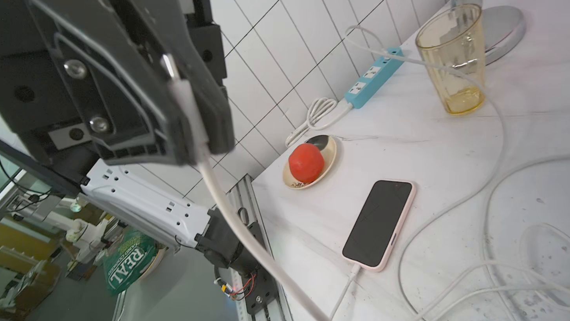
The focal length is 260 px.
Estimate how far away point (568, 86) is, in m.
0.373
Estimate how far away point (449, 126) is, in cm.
45.9
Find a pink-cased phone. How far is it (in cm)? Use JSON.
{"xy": [408, 202], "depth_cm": 41.7}
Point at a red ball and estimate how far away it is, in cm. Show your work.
Pixel: (307, 160)
Endpoints: (293, 176), (319, 150)
Span in the image = √((319 − 293)² + (176 − 150)²) = 37 px
Real span ≈ 7.8 cm
Distance from the camera = focal length × real span / span in the image = 260 × 7.8 / 37 = 54.8 cm
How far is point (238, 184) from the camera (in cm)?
81.9
